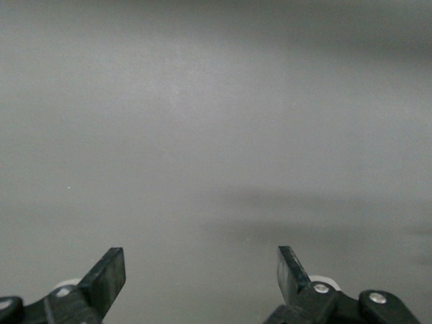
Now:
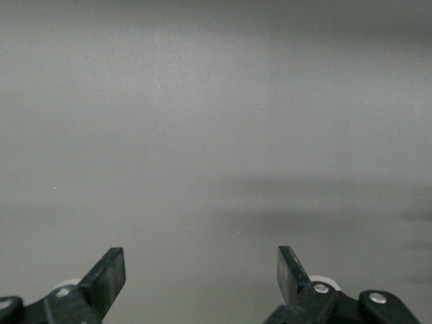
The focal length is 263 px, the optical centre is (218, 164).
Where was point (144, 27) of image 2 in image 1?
[166, 34]
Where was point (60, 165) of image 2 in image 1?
[75, 165]
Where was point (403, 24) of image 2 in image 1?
[418, 42]
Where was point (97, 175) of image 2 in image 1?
[111, 176]
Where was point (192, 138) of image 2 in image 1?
[207, 144]
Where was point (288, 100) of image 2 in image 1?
[303, 111]
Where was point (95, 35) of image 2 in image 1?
[118, 40]
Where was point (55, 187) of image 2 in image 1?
[68, 187]
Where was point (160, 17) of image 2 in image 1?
[182, 26]
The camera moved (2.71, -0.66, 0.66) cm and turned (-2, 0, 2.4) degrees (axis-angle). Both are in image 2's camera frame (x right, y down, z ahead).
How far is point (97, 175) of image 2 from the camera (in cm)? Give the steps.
Same point in image 1: (111, 176)
Lens distortion: small
Corrected for the turn = (111, 176) rotated by (2, 0, -2.4) degrees = (112, 171)
Shift in x = 112 − 97 = 15 px
Pixels from centre = 112 − 218 = -106 px
Depth = (focal length × move right − pixels from centre × move ahead) / shift = (263 × 2.71 − (-106) × 0.66) / 15 = (712.73 − (-69.96)) / 15 = 782.69 / 15 = 52.2 cm
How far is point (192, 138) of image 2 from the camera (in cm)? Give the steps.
Same point in image 1: (207, 144)
Lens distortion: small
Corrected for the turn = (207, 144) rotated by (2, 0, -2.4) degrees = (206, 135)
Shift in x = 206 − 192 = 14 px
Pixels from centre = 206 − 218 = -12 px
Depth = (focal length × move right − pixels from centre × move ahead) / shift = (263 × 2.71 − (-12) × 0.66) / 14 = (712.73 − (-7.92)) / 14 = 720.65 / 14 = 51.5 cm
